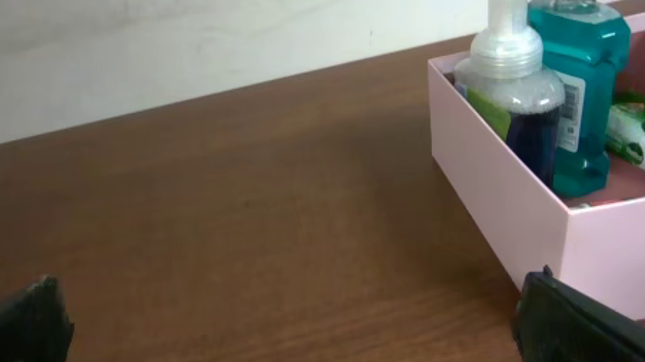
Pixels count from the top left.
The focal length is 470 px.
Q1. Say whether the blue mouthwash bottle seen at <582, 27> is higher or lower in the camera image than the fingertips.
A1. Higher.

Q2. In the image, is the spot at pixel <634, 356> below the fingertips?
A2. Yes.

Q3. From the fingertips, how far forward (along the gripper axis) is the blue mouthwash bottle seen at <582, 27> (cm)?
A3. 20.8 cm.

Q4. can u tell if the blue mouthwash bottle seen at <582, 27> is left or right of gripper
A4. Right.

